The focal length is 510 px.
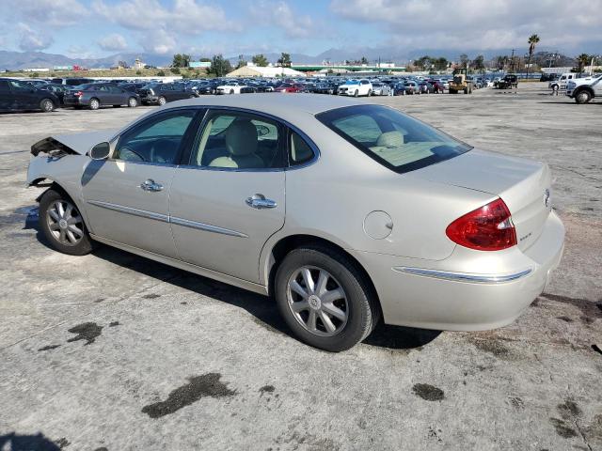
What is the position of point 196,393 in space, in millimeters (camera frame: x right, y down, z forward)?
(-592, 948, 2867)

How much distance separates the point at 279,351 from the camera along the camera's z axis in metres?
3.28

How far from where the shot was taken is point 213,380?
9.79ft

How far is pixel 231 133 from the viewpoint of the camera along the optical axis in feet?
12.2

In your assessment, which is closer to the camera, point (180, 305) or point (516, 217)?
point (516, 217)

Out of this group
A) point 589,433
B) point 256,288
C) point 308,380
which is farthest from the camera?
point 256,288

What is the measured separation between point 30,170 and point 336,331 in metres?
3.70

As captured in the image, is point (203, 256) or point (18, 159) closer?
point (203, 256)

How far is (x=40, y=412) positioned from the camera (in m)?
2.72

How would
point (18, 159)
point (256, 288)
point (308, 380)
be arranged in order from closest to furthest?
point (308, 380) < point (256, 288) < point (18, 159)

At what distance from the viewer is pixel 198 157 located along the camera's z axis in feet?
12.0

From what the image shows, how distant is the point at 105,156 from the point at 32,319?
1401mm

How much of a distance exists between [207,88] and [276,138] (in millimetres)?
43868

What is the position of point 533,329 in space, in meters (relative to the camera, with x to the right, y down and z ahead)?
(1.60, 0.72, 3.50)

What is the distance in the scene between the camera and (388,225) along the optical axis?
9.14ft

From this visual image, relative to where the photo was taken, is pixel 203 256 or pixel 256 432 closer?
pixel 256 432

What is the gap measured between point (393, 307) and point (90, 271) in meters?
3.05

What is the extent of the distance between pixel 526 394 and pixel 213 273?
2184 millimetres

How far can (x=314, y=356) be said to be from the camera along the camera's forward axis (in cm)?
322

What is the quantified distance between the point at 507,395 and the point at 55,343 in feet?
9.36

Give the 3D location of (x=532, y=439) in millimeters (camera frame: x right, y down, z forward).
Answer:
(1123, 1037, 2459)

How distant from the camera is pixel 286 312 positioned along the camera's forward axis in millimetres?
3355

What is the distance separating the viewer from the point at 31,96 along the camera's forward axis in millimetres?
24453
